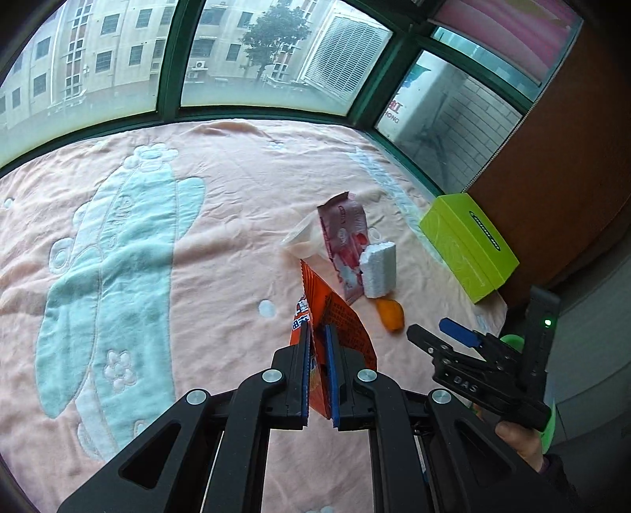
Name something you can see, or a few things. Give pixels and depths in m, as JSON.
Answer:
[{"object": "pink blanket", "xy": [221, 221], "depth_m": 0.297}]

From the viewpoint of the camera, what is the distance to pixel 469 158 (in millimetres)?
966

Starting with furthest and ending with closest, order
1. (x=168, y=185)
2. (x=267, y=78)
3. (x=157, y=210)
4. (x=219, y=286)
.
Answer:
1. (x=267, y=78)
2. (x=168, y=185)
3. (x=157, y=210)
4. (x=219, y=286)

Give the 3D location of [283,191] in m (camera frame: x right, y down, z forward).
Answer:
(-0.051, -0.124, 0.379)

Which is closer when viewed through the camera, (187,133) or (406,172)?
(187,133)

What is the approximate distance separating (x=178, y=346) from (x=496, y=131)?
1403mm

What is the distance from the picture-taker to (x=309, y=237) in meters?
0.33

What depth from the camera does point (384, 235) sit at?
16.29 inches

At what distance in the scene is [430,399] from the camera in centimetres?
6.3

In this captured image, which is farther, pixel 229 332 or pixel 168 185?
pixel 168 185

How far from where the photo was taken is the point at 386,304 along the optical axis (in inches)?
11.75

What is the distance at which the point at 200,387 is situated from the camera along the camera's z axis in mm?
182

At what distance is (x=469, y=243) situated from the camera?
0.39 meters

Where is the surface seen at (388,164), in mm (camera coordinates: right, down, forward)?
(213, -300, 633)

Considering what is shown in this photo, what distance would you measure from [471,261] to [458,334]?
21.0cm

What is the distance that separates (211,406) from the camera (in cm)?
6.3

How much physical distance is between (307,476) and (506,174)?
2.098 ft

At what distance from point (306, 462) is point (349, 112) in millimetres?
923
